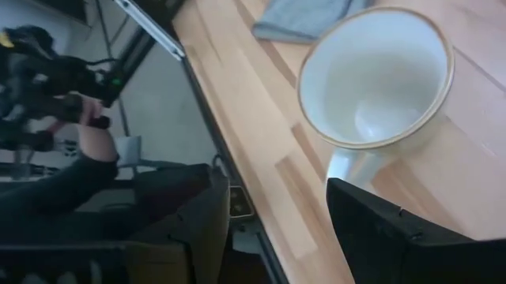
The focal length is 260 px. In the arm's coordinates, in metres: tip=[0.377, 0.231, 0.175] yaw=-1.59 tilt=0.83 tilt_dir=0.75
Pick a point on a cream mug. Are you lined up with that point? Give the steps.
Cream mug: pixel (359, 102)
Where the gripper would land if it went straight down: (379, 192)
Error right in the picture ~ -0.011 m
Error up in the picture ~ 0.095 m
Picture right, in the arm's axes = (cos(yaw), sin(yaw)) = (cos(-1.59), sin(-1.59)) = (-0.019, -1.000)
Picture up, in the arm's axes = (-sin(yaw), cos(yaw)) = (1.000, -0.019)
Move = error right * picture right + error up * picture up = -0.011 * (-0.019, -1.000) + 0.095 * (1.000, -0.019) = (0.095, 0.009) m
Goal = tip + move = (0.377, 0.231) + (0.095, 0.009) = (0.472, 0.240) m
Distance to move = sqrt(0.095**2 + 0.009**2) = 0.095 m
Lined up (within 0.02 m)? 0.095 >= 0.02, so no
